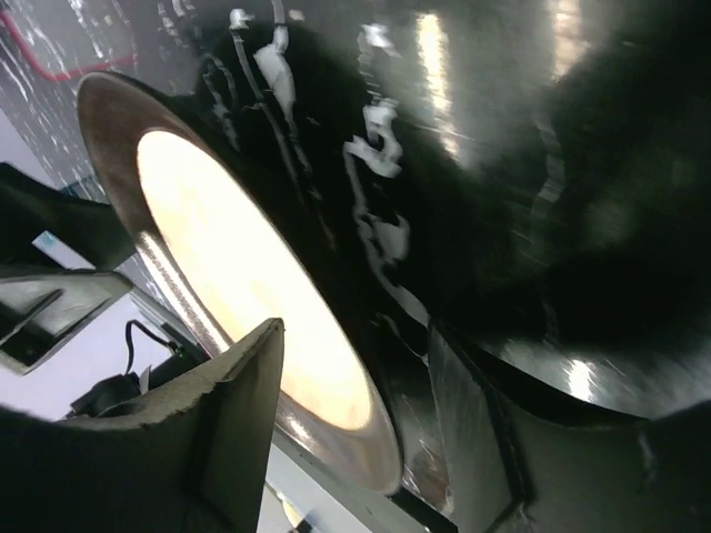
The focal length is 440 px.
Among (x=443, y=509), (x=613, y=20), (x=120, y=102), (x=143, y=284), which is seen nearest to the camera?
(x=613, y=20)

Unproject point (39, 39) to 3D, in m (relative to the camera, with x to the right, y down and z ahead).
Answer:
(-0.214, -0.155, 0.287)

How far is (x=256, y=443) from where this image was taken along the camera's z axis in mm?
109

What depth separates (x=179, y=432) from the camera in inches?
2.53

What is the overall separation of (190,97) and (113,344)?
75.5 cm

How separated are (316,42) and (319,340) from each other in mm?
140

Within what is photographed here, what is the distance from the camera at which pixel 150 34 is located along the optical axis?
176mm

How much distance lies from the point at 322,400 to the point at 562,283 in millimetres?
169

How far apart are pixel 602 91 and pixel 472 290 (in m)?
0.065

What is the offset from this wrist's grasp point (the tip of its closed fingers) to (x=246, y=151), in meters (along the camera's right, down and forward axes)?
(-0.044, -0.068, 0.026)

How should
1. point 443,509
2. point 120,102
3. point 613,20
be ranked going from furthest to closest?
point 443,509
point 120,102
point 613,20

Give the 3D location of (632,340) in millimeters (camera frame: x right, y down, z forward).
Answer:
(62, 16, 98)

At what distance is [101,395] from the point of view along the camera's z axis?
0.510m

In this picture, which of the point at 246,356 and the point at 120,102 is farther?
the point at 120,102

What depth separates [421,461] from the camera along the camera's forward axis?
234 millimetres

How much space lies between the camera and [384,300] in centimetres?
16.5

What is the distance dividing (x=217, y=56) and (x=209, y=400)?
0.123 m

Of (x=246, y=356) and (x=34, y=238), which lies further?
(x=34, y=238)

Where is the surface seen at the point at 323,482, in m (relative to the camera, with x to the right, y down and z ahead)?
(-0.038, 0.219, 0.449)

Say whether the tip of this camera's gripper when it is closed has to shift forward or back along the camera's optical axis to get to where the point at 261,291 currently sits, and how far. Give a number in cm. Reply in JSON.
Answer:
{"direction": "forward", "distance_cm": 9.0}

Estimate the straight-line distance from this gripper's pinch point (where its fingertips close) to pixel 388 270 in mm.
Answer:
23

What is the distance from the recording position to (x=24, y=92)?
416 millimetres

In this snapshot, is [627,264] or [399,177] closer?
[627,264]

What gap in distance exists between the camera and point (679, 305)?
0.283 ft

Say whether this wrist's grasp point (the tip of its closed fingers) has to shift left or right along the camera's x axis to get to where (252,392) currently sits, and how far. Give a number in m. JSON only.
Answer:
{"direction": "left", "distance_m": 0.024}

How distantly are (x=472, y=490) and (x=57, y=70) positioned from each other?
0.364 m

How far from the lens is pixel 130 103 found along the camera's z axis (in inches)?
6.65
